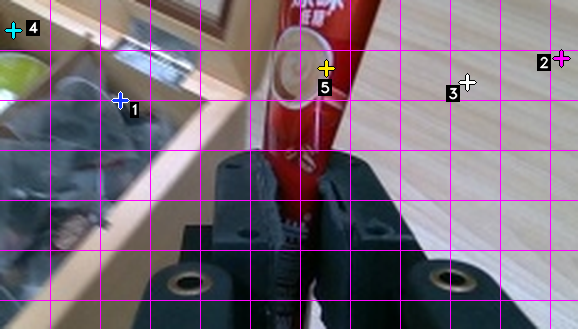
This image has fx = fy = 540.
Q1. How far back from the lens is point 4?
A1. 260 millimetres

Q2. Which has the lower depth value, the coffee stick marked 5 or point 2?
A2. The coffee stick marked 5

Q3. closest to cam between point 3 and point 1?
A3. Point 1

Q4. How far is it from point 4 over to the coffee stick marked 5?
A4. 234 millimetres

